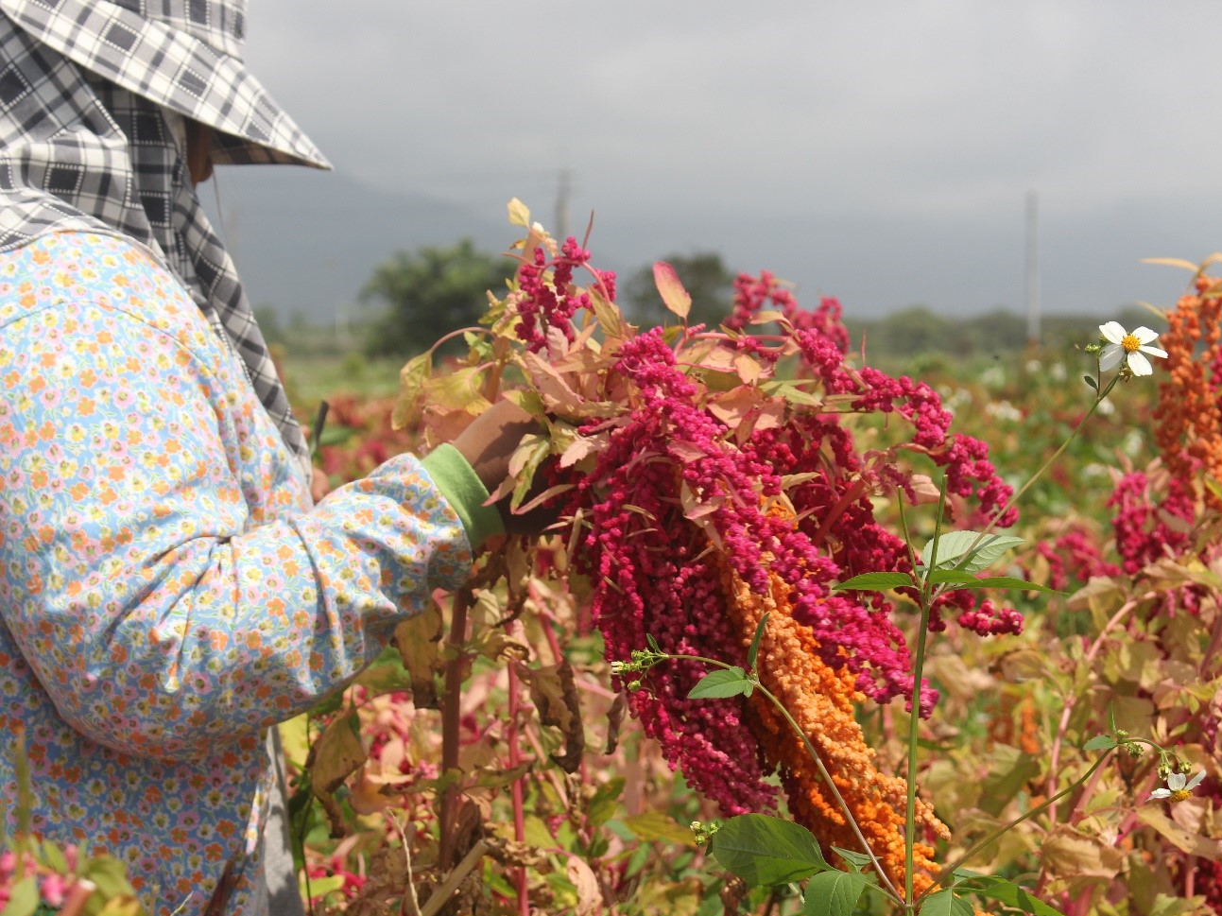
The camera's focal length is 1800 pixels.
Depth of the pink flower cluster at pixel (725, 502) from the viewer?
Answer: Approx. 1.49 m
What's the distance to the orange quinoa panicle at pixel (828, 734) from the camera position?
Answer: Approx. 1.50 m
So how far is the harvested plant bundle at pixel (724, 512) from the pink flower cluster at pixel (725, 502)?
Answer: Approx. 0.01 m
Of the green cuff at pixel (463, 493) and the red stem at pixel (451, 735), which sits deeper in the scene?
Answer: The red stem
